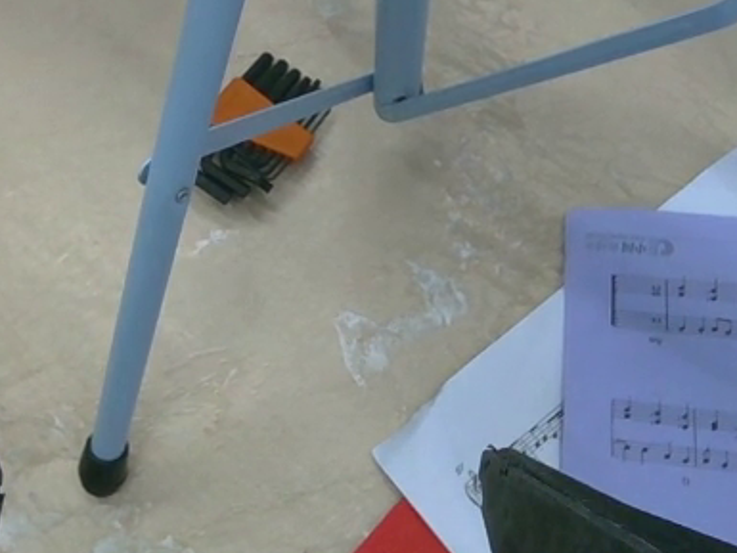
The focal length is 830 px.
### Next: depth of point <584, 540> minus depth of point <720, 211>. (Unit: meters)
around -0.262 meters

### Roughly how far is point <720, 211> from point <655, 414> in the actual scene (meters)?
around 0.093 meters

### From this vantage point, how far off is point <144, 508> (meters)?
around 0.328 meters

